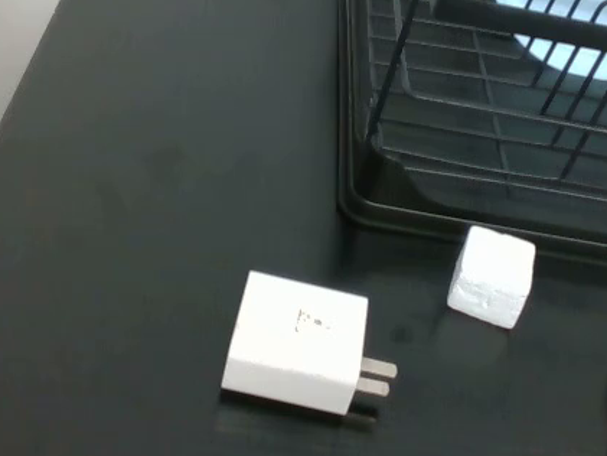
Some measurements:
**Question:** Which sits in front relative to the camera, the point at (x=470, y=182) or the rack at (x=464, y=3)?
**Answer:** rack at (x=464, y=3)

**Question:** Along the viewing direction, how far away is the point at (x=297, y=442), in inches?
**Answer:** 14.0

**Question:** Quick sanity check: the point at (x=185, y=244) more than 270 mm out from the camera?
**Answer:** Yes

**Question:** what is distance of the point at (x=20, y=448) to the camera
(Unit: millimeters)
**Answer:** 333

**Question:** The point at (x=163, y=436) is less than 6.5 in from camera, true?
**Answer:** No

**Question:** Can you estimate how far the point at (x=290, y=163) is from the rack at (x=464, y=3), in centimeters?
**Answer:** 15.3

